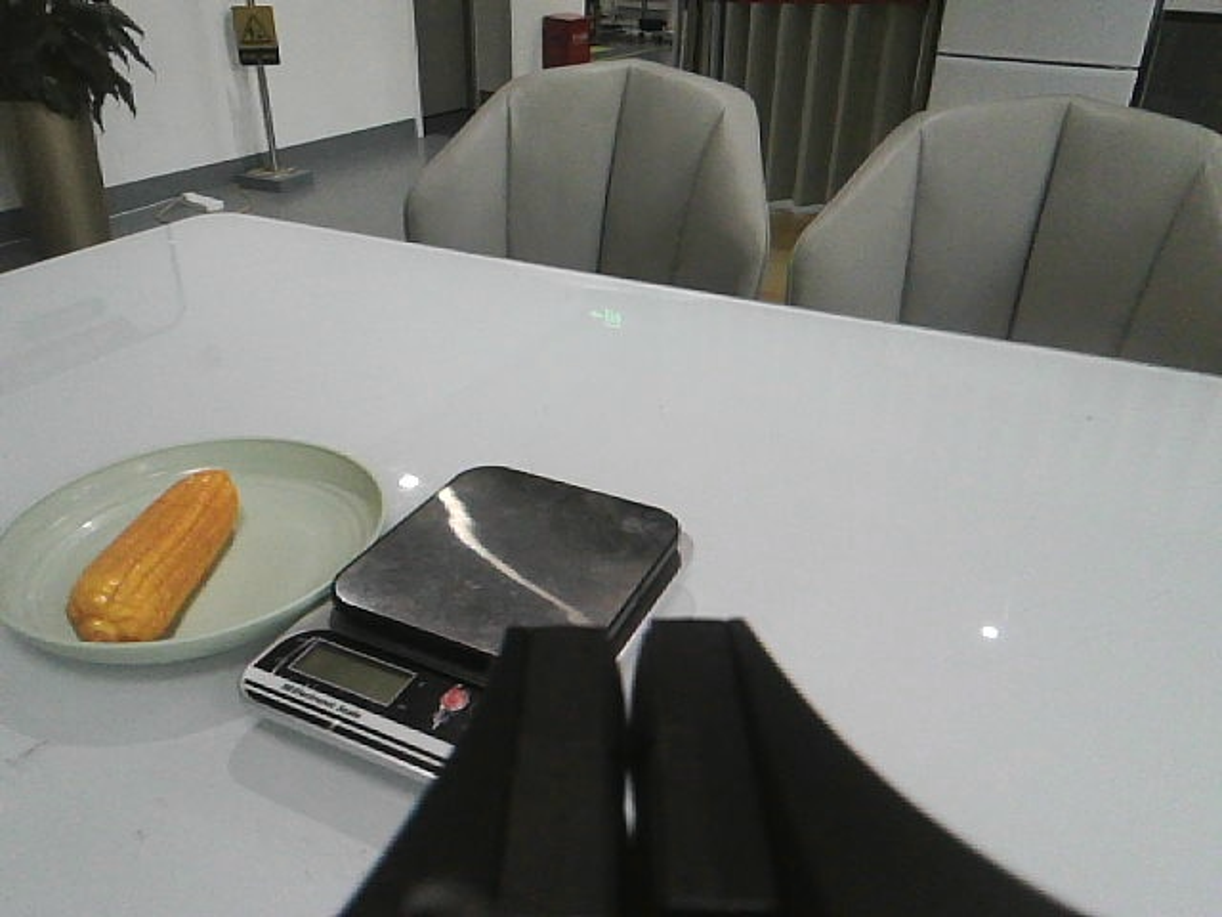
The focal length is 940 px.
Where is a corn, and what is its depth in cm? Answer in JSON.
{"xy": [128, 597], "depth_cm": 43.6}
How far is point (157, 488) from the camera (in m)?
0.57
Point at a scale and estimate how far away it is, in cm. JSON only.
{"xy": [379, 673], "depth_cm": 41.4}
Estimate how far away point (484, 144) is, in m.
1.25
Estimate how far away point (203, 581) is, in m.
0.50
